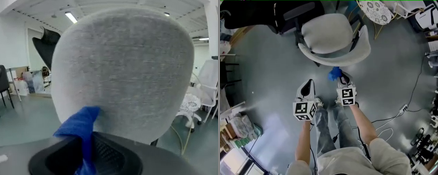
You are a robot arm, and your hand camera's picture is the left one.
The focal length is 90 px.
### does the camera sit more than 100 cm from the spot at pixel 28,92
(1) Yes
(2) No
1

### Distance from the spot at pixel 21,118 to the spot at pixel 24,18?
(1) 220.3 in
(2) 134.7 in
2

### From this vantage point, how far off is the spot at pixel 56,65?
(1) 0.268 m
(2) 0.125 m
2

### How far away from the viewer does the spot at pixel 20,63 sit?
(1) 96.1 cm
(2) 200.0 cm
2

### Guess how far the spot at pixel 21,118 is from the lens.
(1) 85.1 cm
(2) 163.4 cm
1

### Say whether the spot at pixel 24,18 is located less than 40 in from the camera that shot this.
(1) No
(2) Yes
1

